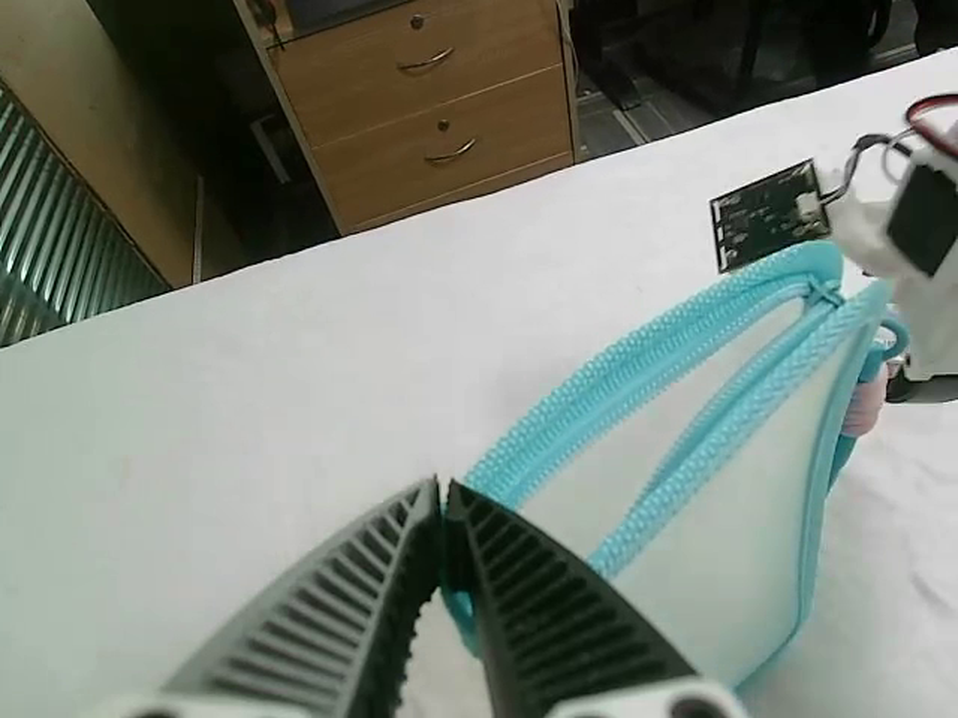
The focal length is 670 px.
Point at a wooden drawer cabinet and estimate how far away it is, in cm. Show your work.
Location: (434, 103)
Edge pixels: (289, 117), (569, 117)
Size in the image = 569 - 289 = 280 px
True size ≈ 67.4 cm
Depth = focal length × true size / size in the image = 670 × 67.4 / 280 = 161.3 cm
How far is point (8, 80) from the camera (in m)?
1.17
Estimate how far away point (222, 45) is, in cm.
232.4
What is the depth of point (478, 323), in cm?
53.9
